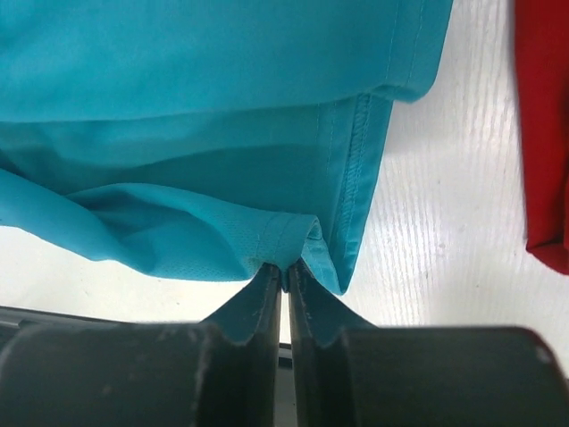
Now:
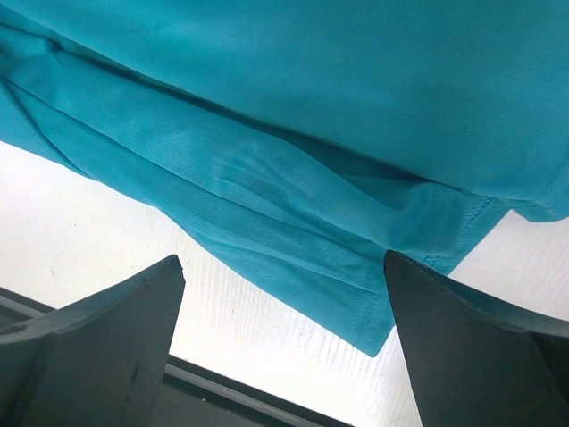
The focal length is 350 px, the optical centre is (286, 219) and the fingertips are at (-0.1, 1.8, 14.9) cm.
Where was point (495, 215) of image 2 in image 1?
[382, 111]
